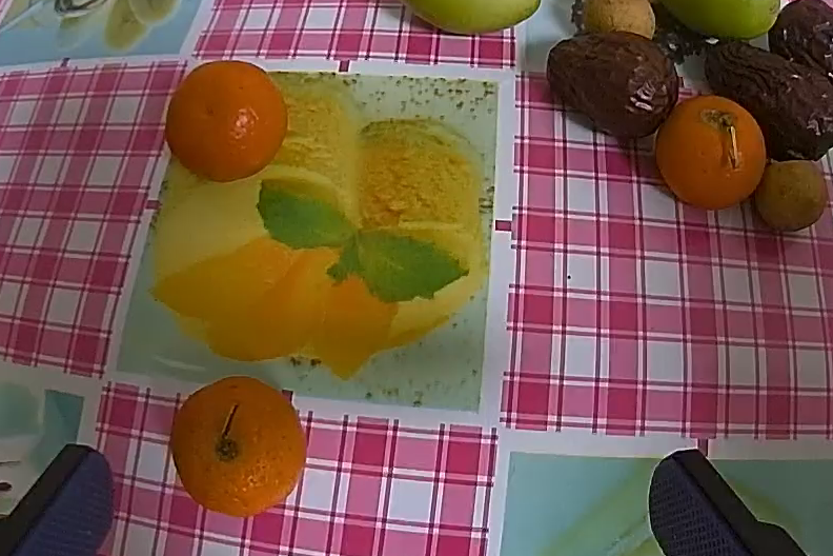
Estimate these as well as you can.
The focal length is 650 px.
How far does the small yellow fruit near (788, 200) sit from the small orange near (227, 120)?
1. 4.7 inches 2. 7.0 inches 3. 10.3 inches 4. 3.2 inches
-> 2
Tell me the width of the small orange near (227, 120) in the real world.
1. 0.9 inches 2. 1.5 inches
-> 2
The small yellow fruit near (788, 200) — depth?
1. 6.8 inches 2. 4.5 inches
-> 1
